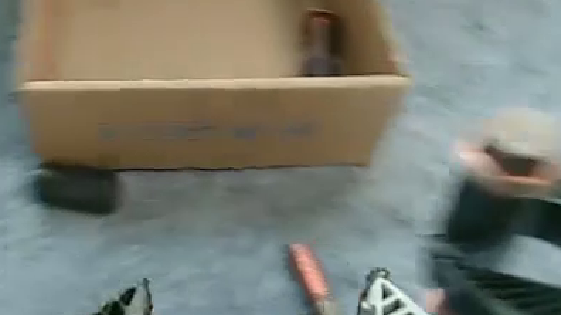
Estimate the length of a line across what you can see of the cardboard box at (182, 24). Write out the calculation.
Physical size ≈ 15.0 cm
Edge pixels: (21, 28), (383, 21)
Size in pixels = √((383 − 21)² + (28 − 21)²) = 362 px
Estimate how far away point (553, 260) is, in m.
0.25
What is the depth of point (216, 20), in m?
0.34
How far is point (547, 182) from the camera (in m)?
0.13
